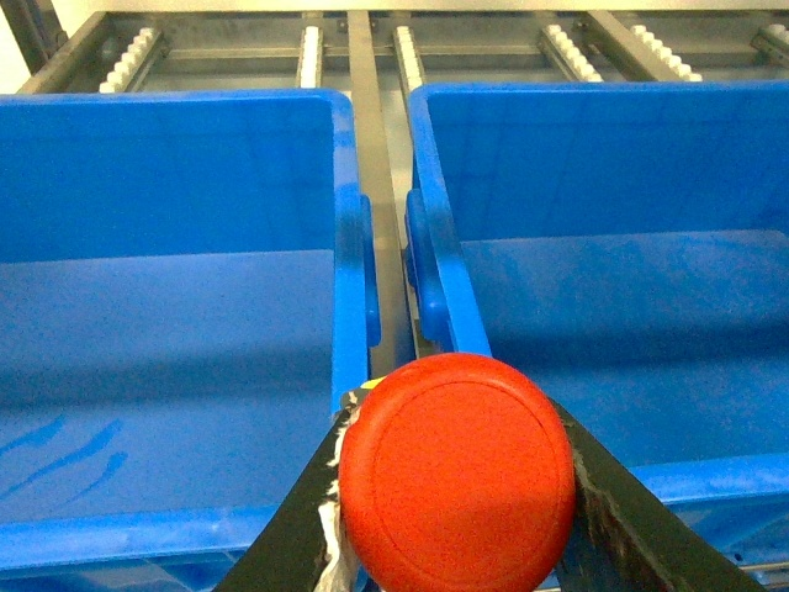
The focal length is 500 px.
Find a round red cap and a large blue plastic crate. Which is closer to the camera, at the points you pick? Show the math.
Round red cap: at (459, 481), depth ≈ 7.0 cm
Large blue plastic crate: at (190, 299), depth ≈ 43.8 cm
Depths: 7.0 < 43.8
Closer: round red cap
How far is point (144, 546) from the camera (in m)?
0.159
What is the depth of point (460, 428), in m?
0.072
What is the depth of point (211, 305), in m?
0.435
